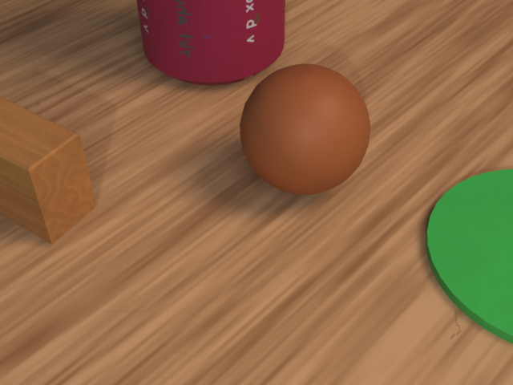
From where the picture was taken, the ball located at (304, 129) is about 264 mm away.
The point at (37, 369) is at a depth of 240 mm.
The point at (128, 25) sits 407 mm from the camera.
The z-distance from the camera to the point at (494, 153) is 321 mm.
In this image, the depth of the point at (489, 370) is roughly 239 mm.
